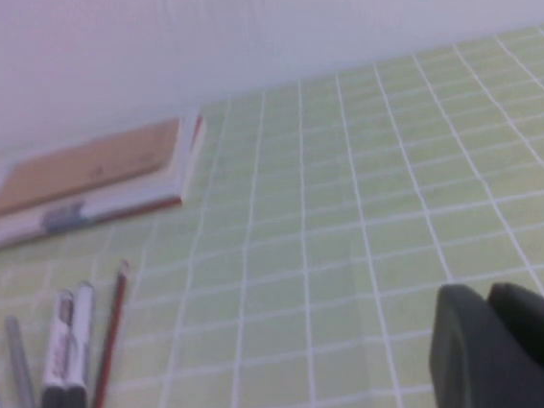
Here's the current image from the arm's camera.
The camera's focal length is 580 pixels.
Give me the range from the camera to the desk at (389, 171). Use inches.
20.2 in
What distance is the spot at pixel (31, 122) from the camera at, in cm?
82.6 cm
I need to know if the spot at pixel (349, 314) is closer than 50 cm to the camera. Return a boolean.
true
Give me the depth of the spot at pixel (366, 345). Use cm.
34.9 cm
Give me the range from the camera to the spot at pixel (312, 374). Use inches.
13.5 in
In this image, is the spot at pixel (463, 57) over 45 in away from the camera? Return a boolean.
false
